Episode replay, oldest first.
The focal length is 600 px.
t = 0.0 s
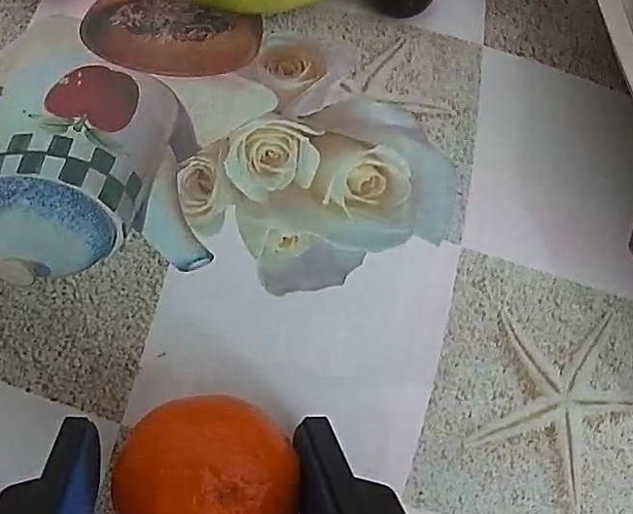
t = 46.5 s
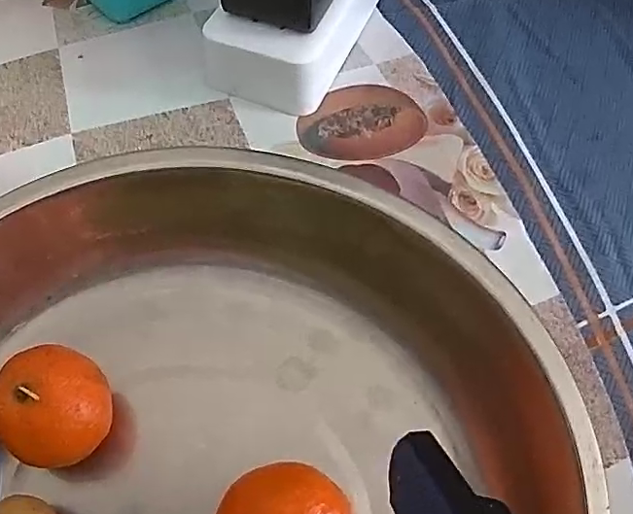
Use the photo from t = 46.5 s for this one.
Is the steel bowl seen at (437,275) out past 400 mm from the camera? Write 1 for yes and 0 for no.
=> 0
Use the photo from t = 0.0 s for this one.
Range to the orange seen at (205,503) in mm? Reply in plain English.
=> Depth: 95 mm.
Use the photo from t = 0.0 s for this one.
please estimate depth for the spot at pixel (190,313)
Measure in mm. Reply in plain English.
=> Somewhere near 135 mm.
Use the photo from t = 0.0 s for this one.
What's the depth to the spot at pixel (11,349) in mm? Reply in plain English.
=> 130 mm.
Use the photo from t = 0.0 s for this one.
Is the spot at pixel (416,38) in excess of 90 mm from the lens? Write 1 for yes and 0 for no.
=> 1
